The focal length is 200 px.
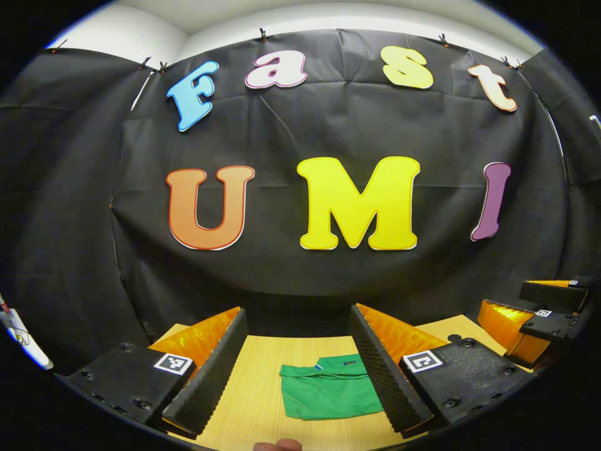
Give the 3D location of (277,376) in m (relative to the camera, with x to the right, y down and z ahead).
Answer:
(-0.056, 0.424, 0.362)

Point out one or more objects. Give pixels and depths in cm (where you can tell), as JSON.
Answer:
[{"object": "wooden table", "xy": [268, 375], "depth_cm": 36.2}, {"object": "green shirt", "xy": [331, 394]}]

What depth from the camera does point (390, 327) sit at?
0.328 feet

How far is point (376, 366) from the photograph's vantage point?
2.92 inches

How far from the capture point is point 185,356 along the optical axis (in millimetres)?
66

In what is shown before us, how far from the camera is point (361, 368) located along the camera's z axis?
37.6cm

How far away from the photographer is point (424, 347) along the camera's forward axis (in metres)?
0.071

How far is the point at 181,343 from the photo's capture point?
76mm

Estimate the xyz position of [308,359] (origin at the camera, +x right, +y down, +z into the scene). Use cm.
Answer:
(2.3, 41.8, 43.8)

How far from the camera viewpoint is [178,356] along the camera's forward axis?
2.45 inches

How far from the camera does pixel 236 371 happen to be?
36.3 cm

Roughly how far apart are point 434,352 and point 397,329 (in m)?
0.038
